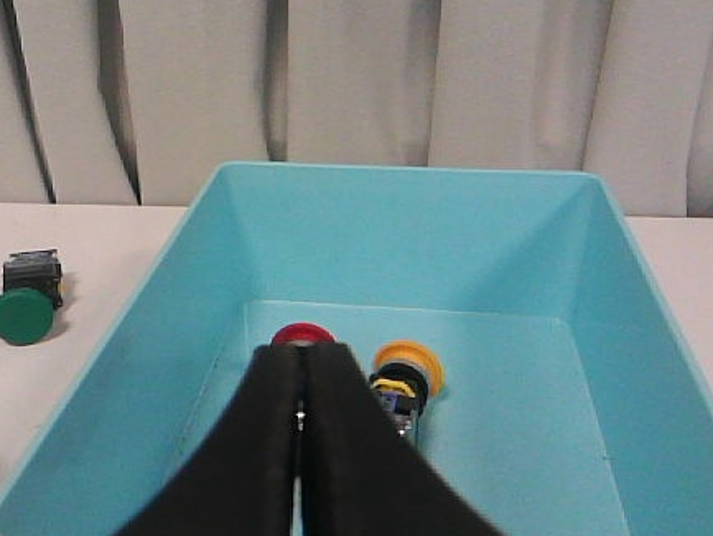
- Depth to the spot at pixel (369, 33), please. Report lengths in centimetres. Roughly is fine.
= 61
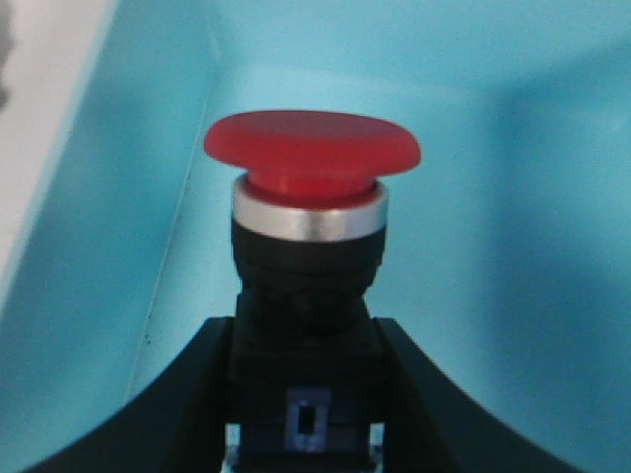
- Depth to the spot at pixel (259, 8), please. Report lengths in centimetres. Roughly is fine.
= 26
